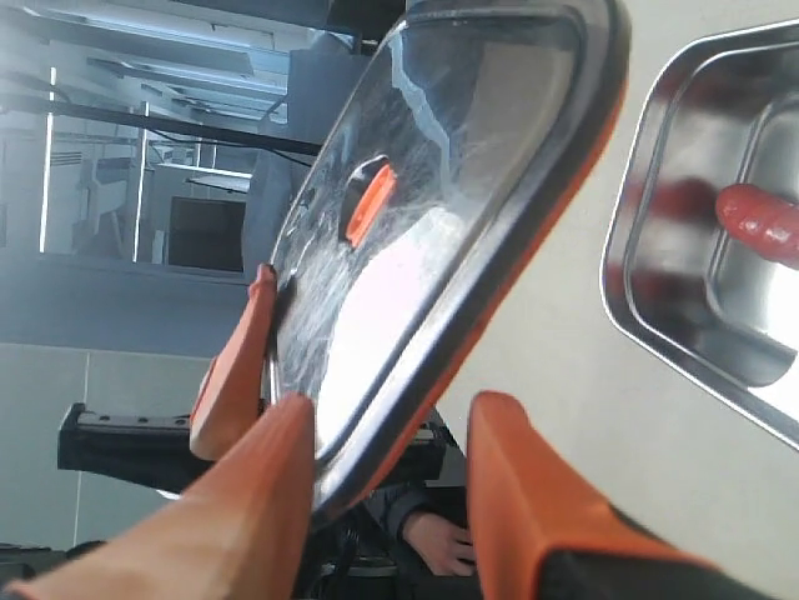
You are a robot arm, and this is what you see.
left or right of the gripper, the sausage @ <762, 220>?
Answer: Right.
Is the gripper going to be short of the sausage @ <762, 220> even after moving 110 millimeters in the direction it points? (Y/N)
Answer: Y.
